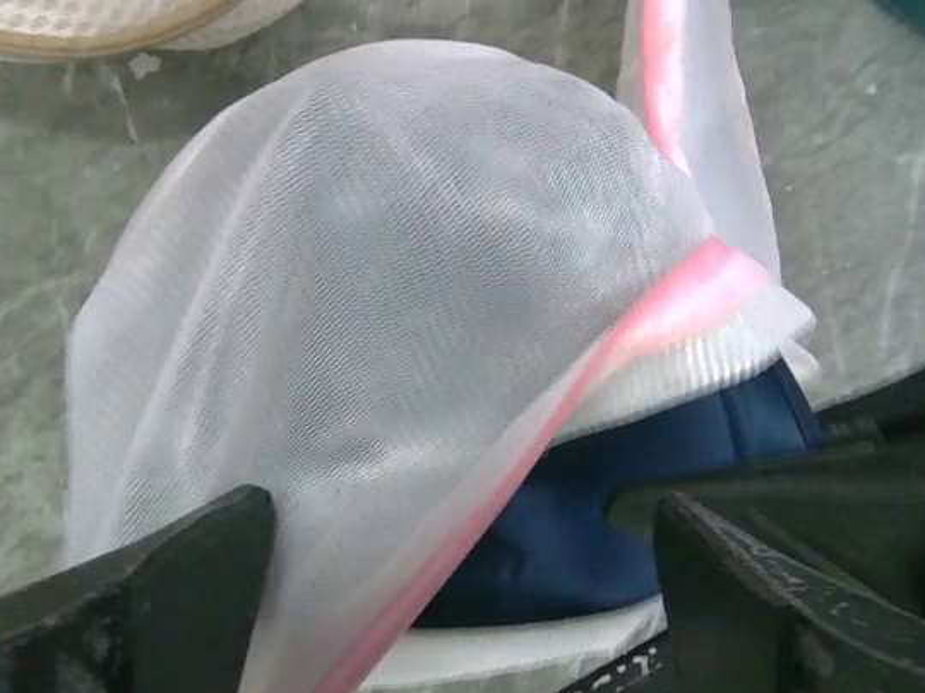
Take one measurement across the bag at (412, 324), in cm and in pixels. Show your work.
Real size ~ 8.8 cm
Opposite edges: (226, 112), (533, 461)
Size in pixels = sqrt((533 - 226)**2 + (461 - 112)**2) = 465 px
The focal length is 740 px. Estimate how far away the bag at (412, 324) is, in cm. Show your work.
Distance from the camera = focal length * real size / size in pixels = 740 * 8.8 / 465 = 14.0 cm
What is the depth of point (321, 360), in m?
0.14
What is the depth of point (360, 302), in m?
0.14
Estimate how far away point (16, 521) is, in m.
0.21
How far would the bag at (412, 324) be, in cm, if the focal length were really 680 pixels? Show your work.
Distance from the camera = focal length * real size / size in pixels = 680 * 8.8 / 465 = 12.9 cm
